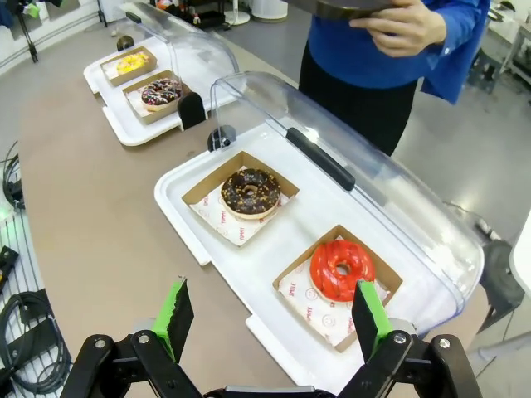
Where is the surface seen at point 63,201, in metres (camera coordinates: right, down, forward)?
(-0.392, -0.009, 0.488)

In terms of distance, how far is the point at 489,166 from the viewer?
183.5 centimetres

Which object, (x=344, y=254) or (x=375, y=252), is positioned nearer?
(x=344, y=254)

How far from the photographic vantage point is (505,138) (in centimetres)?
205.9

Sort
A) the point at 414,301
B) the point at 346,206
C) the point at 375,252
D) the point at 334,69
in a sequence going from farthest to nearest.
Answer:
the point at 334,69
the point at 346,206
the point at 375,252
the point at 414,301

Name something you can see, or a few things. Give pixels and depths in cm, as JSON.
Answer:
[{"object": "red donut", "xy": [340, 269], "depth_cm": 41.6}]

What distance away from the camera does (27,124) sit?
0.620 metres

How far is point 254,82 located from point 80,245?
38.8cm

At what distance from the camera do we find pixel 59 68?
2.050 m

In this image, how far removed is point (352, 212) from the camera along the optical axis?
1.609ft

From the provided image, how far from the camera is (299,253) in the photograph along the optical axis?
44.7 cm

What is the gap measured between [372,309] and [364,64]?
64.0 centimetres

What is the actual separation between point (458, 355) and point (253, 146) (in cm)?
52.4

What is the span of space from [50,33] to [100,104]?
10.026 feet

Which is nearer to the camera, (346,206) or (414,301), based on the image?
(414,301)

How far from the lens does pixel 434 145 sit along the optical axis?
190.4 cm

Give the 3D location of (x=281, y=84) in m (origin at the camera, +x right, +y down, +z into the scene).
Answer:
(0.022, -0.174, 0.408)

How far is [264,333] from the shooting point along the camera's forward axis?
1.184ft
